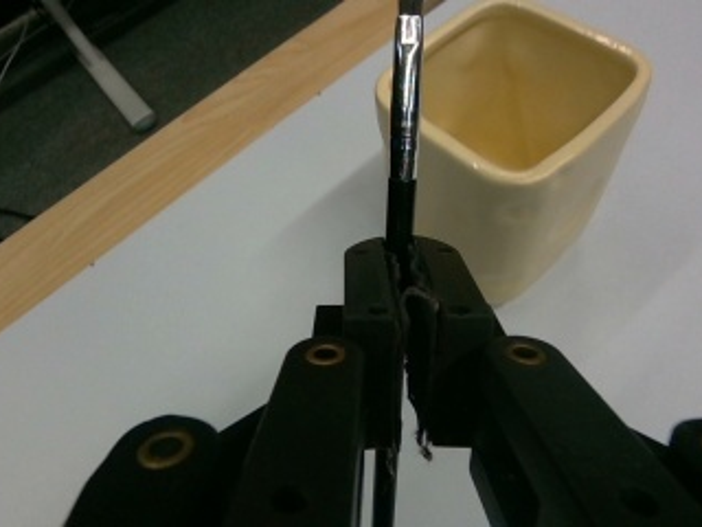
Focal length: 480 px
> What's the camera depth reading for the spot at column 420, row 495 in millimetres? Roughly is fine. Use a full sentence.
As far as I can tell, the spot at column 420, row 495 is 218 mm from the camera.
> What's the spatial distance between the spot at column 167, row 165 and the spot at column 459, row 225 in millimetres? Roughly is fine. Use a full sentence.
The spot at column 167, row 165 and the spot at column 459, row 225 sit about 268 mm from each other.
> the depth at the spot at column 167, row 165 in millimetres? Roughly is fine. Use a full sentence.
From the viewpoint of this photo, the spot at column 167, row 165 is 377 mm away.
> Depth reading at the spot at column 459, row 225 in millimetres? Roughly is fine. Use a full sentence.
From the lens, the spot at column 459, row 225 is about 197 mm away.
